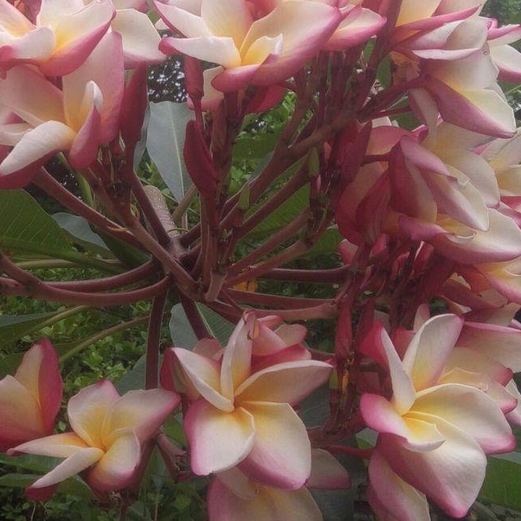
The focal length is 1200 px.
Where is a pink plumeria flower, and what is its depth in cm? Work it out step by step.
Location: (434, 419)
Edge pixels: (412, 339), (463, 514)
Size in the image = sqrt((463 - 412)**2 + (514 - 339)**2) = 182 px
Real size ~ 8.8 cm
Depth = focal length * real size / size in the image = 1200 * 8.8 / 182 = 58.0 cm
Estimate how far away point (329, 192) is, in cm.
66.2
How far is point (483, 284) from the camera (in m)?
0.651
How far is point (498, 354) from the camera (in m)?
0.628
